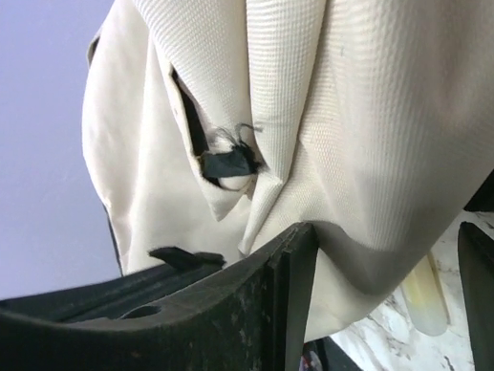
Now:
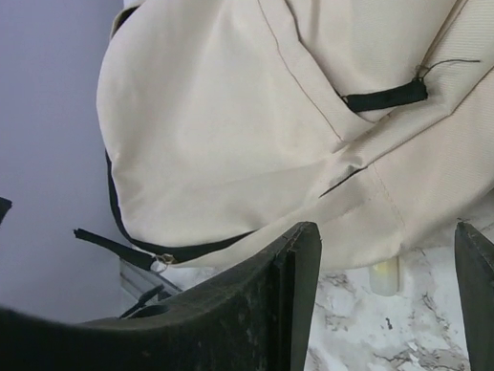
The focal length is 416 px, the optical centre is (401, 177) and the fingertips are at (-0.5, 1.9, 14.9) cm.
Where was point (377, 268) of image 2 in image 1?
[411, 299]
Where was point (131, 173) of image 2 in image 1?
[125, 220]
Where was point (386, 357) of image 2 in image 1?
out of view
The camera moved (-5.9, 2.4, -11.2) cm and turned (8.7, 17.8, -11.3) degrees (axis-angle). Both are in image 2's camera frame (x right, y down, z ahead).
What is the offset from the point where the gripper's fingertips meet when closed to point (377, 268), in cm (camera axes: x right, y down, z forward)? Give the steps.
Same point in image 1: (411, 299)
Lens distortion: small
Without the rotation = (411, 299) rotated by (-8.7, -17.8, 11.3) degrees = (241, 366)
Shift in x = 241 - 377 = -136 px
Pixels from centre = 241 - 401 = -160 px
Depth = (focal length × move right - pixels from centre × move ahead) / shift = (416 × (-5.9) - (-160) × (-11.2)) / (-136) = (-2454.4 - 1792) / (-136) = -4246.4 / (-136) = 31.2 cm
Right of the camera = (x - centre x) × depth / focal length = (377 - 401) × 31.2 / 416 = -1.8 cm
Down from the camera = (y - centre y) × depth / focal length = (268 - 177) × 31.2 / 416 = 6.8 cm
From the fingertips = (right, down, depth) - fingertips = (-1.8, 6.8, 31.2) - (-0.5, 1.9, 14.9) = (-1.3, 4.9, 16.3) cm
Is that point where the fingertips would close? no
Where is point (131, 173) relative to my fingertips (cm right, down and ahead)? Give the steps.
Same point in image 1: (125, 220)
Lens distortion: small
Without the rotation = (125, 220) rotated by (-8.7, -17.8, 11.3) degrees = (-141, 220)
Shift in x = -141 - 131 = -272 px
Pixels from centre = -141 - 401 = -542 px
Depth = (focal length × move right - pixels from centre × move ahead) / shift = (416 × (-5.9) - (-542) × (-11.2)) / (-272) = (-2454.4 - 6070.4) / (-272) = -8524.8 / (-272) = 31.3 cm
Right of the camera ≈ -20.5 cm
Down from the camera ≈ -0.3 cm
From the fingertips = (right, down, depth) - fingertips = (-20.5, -0.3, 31.3) - (-0.5, 1.9, 14.9) = (-20.0, -2.2, 16.4) cm
Is that point where the fingertips would close? no
